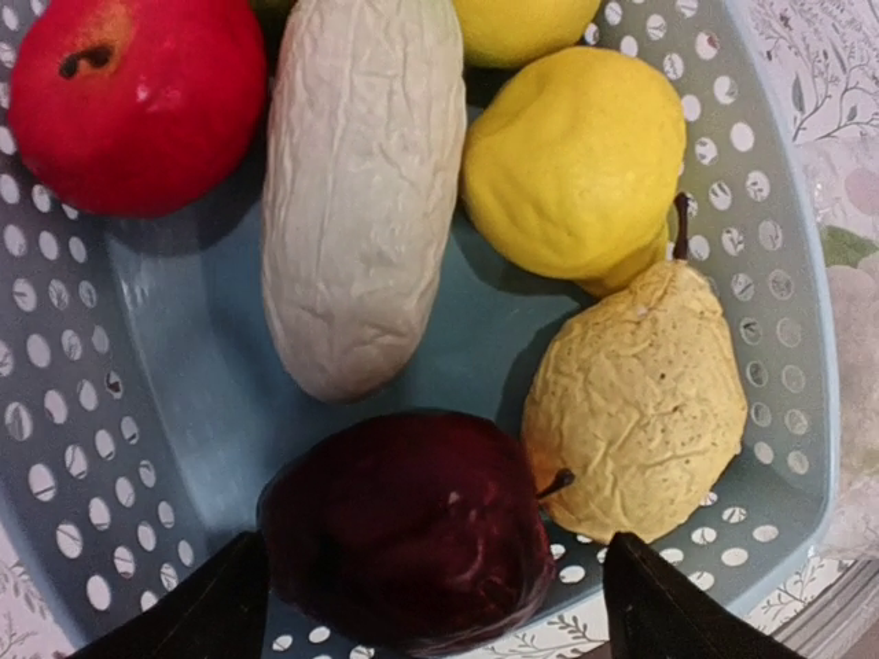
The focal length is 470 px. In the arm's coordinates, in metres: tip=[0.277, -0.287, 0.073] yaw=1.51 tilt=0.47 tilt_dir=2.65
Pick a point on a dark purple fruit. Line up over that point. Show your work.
Dark purple fruit: pixel (405, 529)
Where the gripper would land: (436, 560)
Error right in the picture ≈ -0.005 m
Error up in the picture ≈ 0.008 m
Picture right, in the arm's axes = (cos(yaw), sin(yaw)) = (cos(1.51), sin(1.51)) = (0.061, 0.998)
Picture up, in the arm's axes = (-sin(yaw), cos(yaw)) = (-0.998, 0.061)
Move = error right · picture right + error up · picture up = -0.005 · (0.061, 0.998) + 0.008 · (-0.998, 0.061) = (-0.008, -0.005) m
Target = tip + move = (0.277, -0.287) + (-0.008, -0.005) = (0.269, -0.292) m
Length of the move = √((-0.008)² + (-0.005)²) = 0.009 m
Already lined up (within 0.02 m)? 0.009 < 0.02, so yes
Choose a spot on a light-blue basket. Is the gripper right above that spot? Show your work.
Light-blue basket: pixel (54, 412)
Where the gripper would land: (436, 560)
Error right in the picture ≈ -0.093 m
Error up in the picture ≈ 0.030 m
Picture right, in the arm's axes = (cos(yaw), sin(yaw)) = (cos(1.51), sin(1.51)) = (0.061, 0.998)
Picture up, in the arm's axes = (-sin(yaw), cos(yaw)) = (-0.998, 0.061)
Move = error right · picture right + error up · picture up = -0.093 · (0.061, 0.998) + 0.030 · (-0.998, 0.061) = (-0.036, -0.091) m
Target = tip + move = (0.277, -0.287) + (-0.036, -0.091) = (0.241, -0.378) m
Length of the move = √((-0.036)² + (-0.091)²) = 0.098 m
Lined up (within 0.02 m)? 0.098 ≥ 0.02, so no
